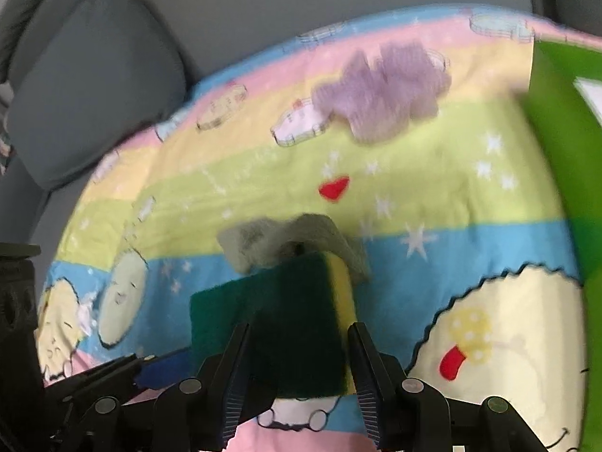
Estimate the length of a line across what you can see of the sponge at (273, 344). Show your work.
Actual size: about 5.4 cm
Edge pixels: (270, 269), (275, 387)
Size in the image = sqrt((275 - 270)^2 + (387 - 269)^2) = 118 px
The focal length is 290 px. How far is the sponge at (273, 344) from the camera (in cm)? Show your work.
Depth = focal length * actual size / size in the image = 290 * 5.4 / 118 = 13.3 cm
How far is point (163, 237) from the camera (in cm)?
29.6
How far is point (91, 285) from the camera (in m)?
0.344
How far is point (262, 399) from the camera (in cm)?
11.3
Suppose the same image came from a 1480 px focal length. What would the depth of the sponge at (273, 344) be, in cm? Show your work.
Depth = focal length * actual size / size in the image = 1480 * 5.4 / 118 = 67.7 cm
